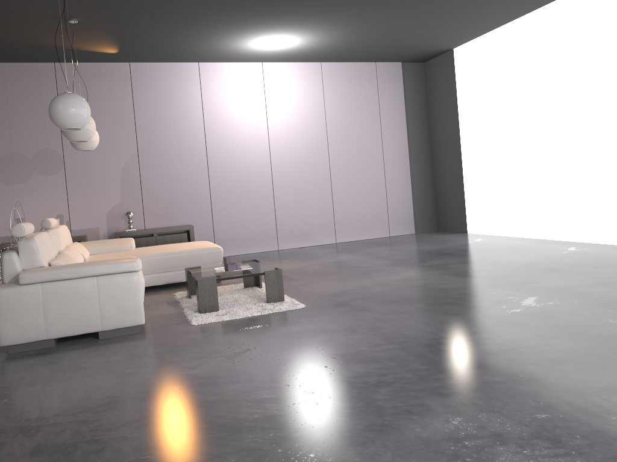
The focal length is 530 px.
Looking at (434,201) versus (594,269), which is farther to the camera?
(434,201)

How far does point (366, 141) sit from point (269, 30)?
114 inches

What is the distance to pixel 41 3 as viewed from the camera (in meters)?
5.31

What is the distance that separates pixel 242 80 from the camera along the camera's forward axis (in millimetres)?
8339

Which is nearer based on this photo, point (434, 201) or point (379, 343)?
point (379, 343)

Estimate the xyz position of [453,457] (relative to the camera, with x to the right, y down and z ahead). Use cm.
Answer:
(48, 84, 177)

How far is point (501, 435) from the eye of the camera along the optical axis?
1.89m

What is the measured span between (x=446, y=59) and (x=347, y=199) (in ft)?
9.27

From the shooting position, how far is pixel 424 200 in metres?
9.44

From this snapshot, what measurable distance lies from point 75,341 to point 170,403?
163 cm

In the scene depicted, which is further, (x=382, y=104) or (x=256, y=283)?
(x=382, y=104)

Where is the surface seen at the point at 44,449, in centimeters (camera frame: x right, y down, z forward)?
(-103, 96, 208)

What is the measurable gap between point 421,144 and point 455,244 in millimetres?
2603

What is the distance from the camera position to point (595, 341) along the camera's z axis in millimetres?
2811

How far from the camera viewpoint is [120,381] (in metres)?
2.81

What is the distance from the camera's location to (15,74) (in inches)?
288

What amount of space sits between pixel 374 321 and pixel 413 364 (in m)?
0.91

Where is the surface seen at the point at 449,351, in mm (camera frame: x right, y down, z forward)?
(753, 784, 2844)

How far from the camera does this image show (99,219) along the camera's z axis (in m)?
7.65

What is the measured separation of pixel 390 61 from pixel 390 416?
7.81m

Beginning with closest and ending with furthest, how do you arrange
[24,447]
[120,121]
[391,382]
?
[24,447]
[391,382]
[120,121]

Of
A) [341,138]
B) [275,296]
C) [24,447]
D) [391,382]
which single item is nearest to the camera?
[24,447]

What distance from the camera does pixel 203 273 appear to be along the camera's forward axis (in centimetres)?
467
